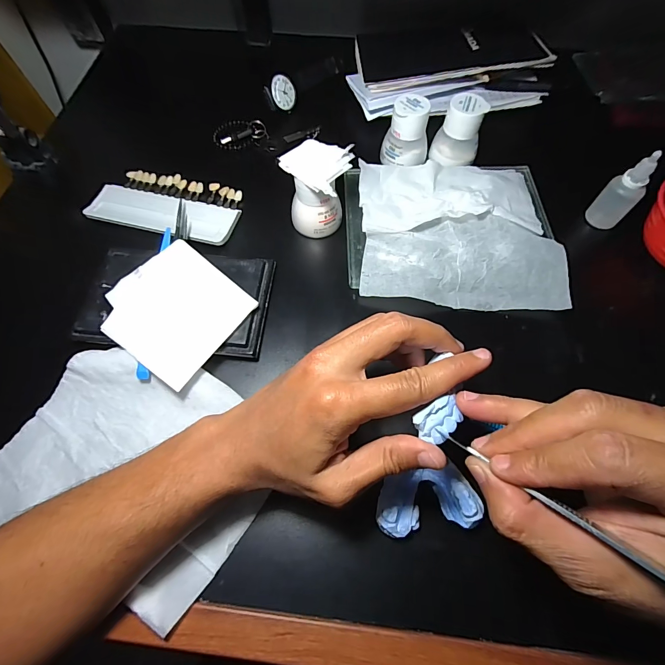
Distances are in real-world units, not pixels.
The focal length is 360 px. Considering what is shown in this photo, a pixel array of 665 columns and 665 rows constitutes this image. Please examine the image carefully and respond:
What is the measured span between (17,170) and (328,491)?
0.470 meters

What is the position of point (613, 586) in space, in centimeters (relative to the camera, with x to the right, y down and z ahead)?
(11.2, 10.2, 14.3)

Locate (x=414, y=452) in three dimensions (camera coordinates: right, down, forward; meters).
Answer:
(0.043, 0.063, 0.187)

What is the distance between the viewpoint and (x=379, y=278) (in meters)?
0.322

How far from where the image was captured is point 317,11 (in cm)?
49.9

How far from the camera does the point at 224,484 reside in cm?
20.5

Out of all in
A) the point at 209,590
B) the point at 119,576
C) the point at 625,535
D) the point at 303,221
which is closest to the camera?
the point at 625,535

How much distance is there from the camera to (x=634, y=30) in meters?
0.455

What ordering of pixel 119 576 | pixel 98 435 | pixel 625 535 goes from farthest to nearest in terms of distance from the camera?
1. pixel 98 435
2. pixel 119 576
3. pixel 625 535

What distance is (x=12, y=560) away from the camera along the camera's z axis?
182mm

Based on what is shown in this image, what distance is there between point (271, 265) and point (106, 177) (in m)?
0.271

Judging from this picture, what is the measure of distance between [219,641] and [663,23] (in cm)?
78.3

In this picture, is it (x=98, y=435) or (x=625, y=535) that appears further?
(x=98, y=435)

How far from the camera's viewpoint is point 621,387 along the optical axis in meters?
0.289

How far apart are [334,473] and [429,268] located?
209 millimetres

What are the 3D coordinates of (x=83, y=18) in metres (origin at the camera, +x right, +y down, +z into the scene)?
(-0.340, -0.428, 0.489)

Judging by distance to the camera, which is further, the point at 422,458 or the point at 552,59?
the point at 552,59

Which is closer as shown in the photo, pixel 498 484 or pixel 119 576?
pixel 498 484

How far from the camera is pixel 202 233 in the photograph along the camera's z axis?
34.9 centimetres

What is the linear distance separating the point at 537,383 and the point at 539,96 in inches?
14.00

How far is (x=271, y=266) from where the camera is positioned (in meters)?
0.329

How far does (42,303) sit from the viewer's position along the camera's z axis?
21.26 inches

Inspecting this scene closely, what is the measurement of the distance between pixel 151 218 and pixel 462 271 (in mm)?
308
